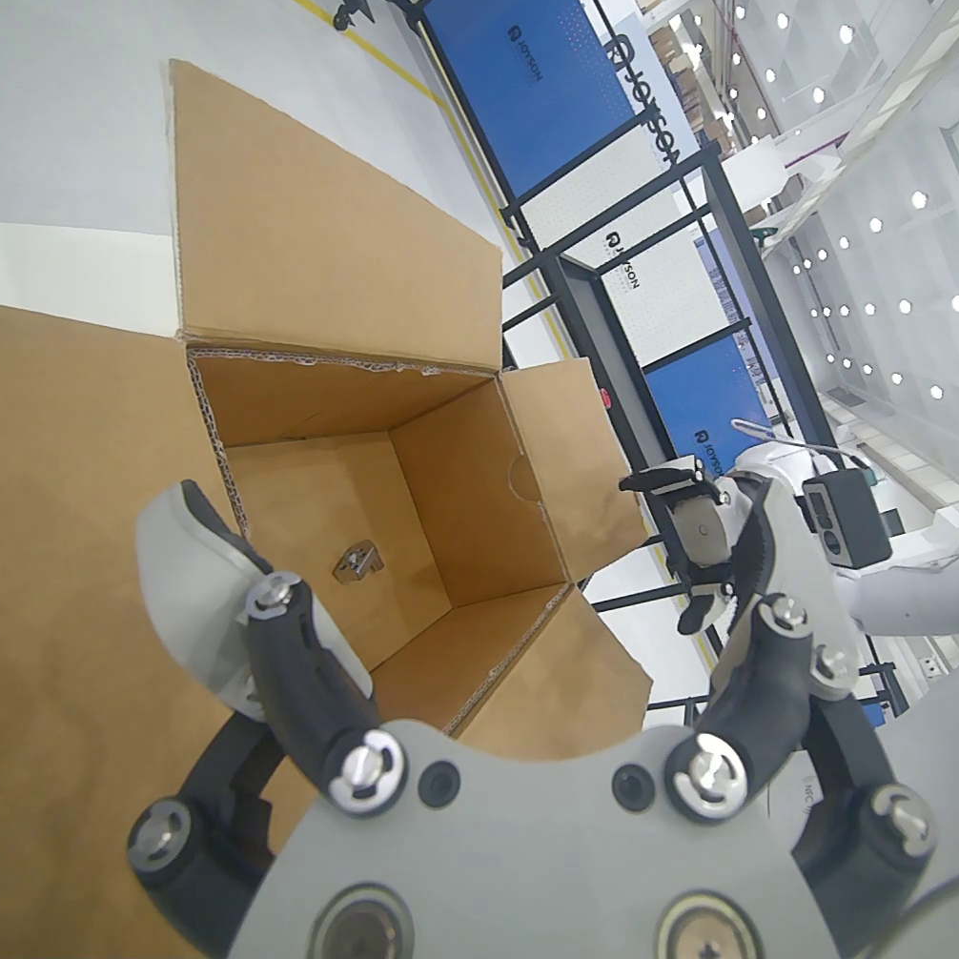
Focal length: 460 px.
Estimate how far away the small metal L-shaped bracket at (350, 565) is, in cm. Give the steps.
True size ~ 4.8 cm
Endpoints: (332, 575), (379, 551)
Size in pixels = sqrt((379 - 332)**2 + (575 - 551)**2) = 53 px
Distance = focal length * true size / size in pixels = 460 * 4.8 / 53 = 41.7 cm
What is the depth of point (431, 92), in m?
2.698
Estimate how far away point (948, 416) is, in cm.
493.0
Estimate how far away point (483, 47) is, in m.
2.786
